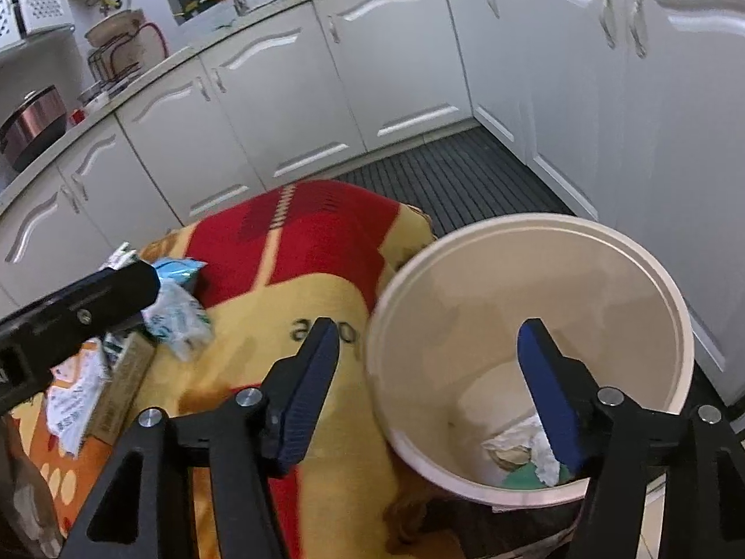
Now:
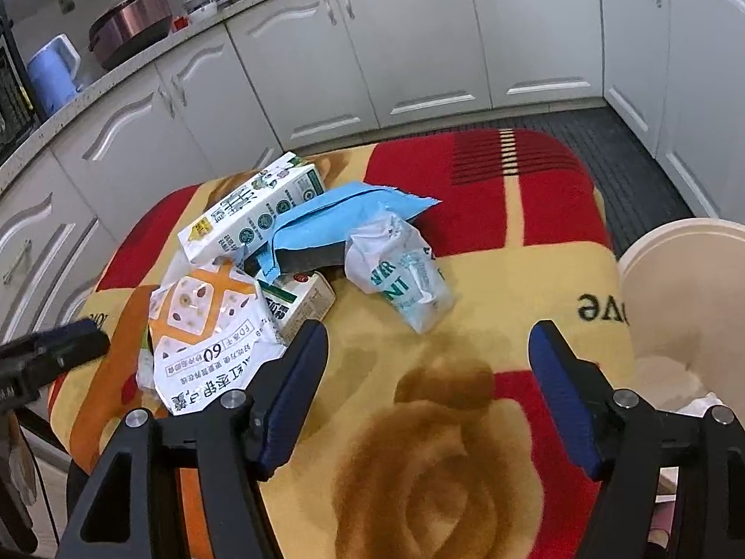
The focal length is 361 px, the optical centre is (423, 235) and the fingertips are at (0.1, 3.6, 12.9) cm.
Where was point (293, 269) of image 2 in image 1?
[121, 329]
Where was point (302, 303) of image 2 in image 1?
[127, 353]
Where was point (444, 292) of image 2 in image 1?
[198, 332]
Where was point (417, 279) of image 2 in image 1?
[176, 324]
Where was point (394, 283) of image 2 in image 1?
[161, 329]
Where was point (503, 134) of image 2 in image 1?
[285, 192]
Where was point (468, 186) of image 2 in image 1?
[246, 244]
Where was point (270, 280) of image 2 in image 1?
[109, 339]
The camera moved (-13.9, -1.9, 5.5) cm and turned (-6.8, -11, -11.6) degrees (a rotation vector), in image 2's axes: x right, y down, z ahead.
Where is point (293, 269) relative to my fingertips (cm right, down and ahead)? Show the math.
Match in image 1: (121, 329)
Lens distortion: too large to triangulate
Depth ≈ 20.3 cm
Right of the camera ≈ -7.7 cm
Down from the camera ≈ 2.0 cm
From the fingertips = (right, down, depth) − fingertips = (-7.7, 2.0, 20.3) − (0.1, 3.6, 12.9) = (-7.8, -1.6, 7.4) cm
Between the fingers? no
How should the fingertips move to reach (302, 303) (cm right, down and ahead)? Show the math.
Match in image 1: (127, 353)
Lens distortion: too large to triangulate
Depth ≈ 20.7 cm
Right of the camera ≈ -7.3 cm
Down from the camera ≈ 4.1 cm
From the fingertips = (right, down, depth) − fingertips = (-7.3, 4.1, 20.7) − (0.1, 3.6, 12.9) = (-7.4, 0.5, 7.8) cm
Between the fingers? no
